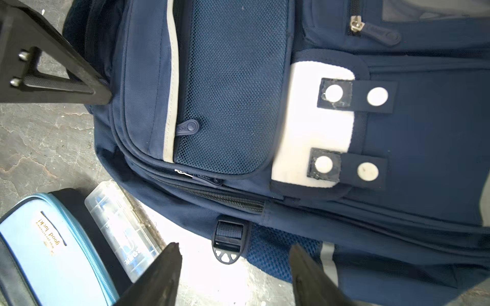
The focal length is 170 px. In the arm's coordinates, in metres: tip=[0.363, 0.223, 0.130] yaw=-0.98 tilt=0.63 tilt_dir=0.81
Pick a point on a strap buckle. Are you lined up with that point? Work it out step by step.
Strap buckle: at (228, 243)
Going straight down, the gripper lands at: (245, 221)
Gap right in the image ≈ -0.018 m
Gap up in the image ≈ -0.021 m
Image right, in the arm's axes = (cos(yaw), sin(yaw)) = (cos(-0.98), sin(-0.98)) = (0.557, -0.830)
Image up, in the arm's axes = (-sin(yaw), cos(yaw)) = (0.830, 0.557)
Move = gap right · image right + gap up · image up = -0.018 · (0.557, -0.830) + (-0.021) · (0.830, 0.557) = (-0.027, 0.003) m
Goal = tip + move = (0.363, 0.223) + (-0.027, 0.003) = (0.336, 0.226) m
Length of the move = √((-0.027)² + 0.003²) = 0.027 m
Lined up (within 0.02 m)? 0.027 ≥ 0.02, so no
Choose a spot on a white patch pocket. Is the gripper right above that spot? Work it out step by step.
White patch pocket: at (313, 127)
Going straight down, the gripper lands at: (245, 221)
Gap right in the image ≈ 0.059 m
Gap up in the image ≈ 0.077 m
Image right, in the arm's axes = (cos(yaw), sin(yaw)) = (cos(-0.98), sin(-0.98)) = (0.557, -0.830)
Image up, in the arm's axes = (-sin(yaw), cos(yaw)) = (0.830, 0.557)
Move = gap right · image right + gap up · image up = 0.059 · (0.557, -0.830) + 0.077 · (0.830, 0.557) = (0.097, -0.006) m
Goal = tip + move = (0.363, 0.223) + (0.097, -0.006) = (0.460, 0.217) m
Length of the move = √(0.097² + (-0.006)²) = 0.097 m
Lined up (within 0.02 m)? 0.097 ≥ 0.02, so no
